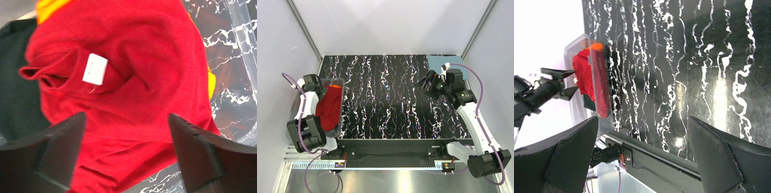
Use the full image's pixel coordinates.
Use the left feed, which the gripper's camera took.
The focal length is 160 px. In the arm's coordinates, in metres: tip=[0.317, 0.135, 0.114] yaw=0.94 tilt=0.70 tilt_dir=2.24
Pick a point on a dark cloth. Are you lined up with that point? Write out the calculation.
Dark cloth: at (15, 80)
Going straight down, the gripper lands at: (122, 111)
Gap right in the picture ≈ -0.124 m
Gap up in the picture ≈ 0.029 m
Picture right, in the arm's axes = (cos(yaw), sin(yaw)) = (cos(0.94), sin(0.94)) = (0.590, 0.808)
Picture up, in the arm's axes = (-sin(yaw), cos(yaw)) = (-0.808, 0.590)
Move = gap right × picture right + gap up × picture up = -0.124 × (0.590, 0.808) + 0.029 × (-0.808, 0.590) = (-0.097, -0.083) m
New position = tip + move = (0.317, 0.135) + (-0.097, -0.083) = (0.220, 0.052) m
Length of the move = √((-0.097)² + (-0.083)²) = 0.128 m
Lined up (within 0.02 m)? 0.128 ≥ 0.02, so no
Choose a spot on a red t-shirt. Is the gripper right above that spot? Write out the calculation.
Red t-shirt: at (132, 51)
Going straight down, the gripper lands at: (122, 111)
Gap right in the picture ≈ 0.011 m
Gap up in the picture ≈ 0.064 m
Picture right, in the arm's axes = (cos(yaw), sin(yaw)) = (cos(0.94), sin(0.94)) = (0.590, 0.808)
Picture up, in the arm's axes = (-sin(yaw), cos(yaw)) = (-0.808, 0.590)
Move = gap right × picture right + gap up × picture up = 0.011 × (0.590, 0.808) + 0.064 × (-0.808, 0.590) = (-0.045, 0.047) m
New position = tip + move = (0.317, 0.135) + (-0.045, 0.047) = (0.272, 0.182) m
Length of the move = √((-0.045)² + 0.047²) = 0.065 m
Lined up (within 0.02 m)? 0.065 ≥ 0.02, so no
